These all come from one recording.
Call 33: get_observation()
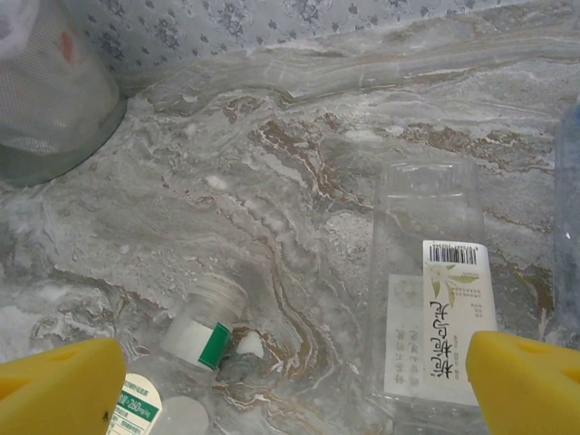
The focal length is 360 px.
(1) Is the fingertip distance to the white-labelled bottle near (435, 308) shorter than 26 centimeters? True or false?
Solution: true
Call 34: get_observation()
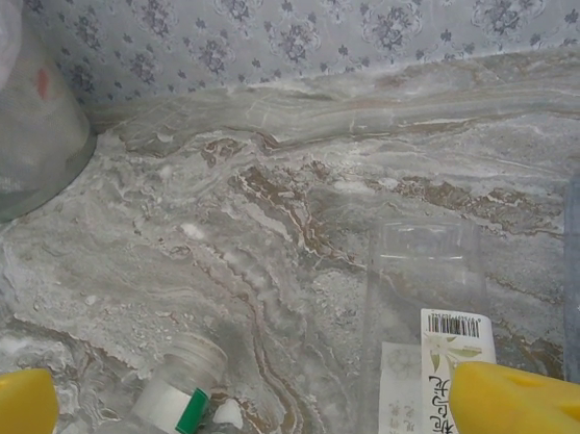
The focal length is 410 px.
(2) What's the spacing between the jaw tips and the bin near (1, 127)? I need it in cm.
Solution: 43.9 centimeters
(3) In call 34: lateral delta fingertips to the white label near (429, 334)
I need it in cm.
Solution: right: 9.7 centimeters
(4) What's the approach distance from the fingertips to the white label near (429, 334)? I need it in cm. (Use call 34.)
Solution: 10.3 centimeters
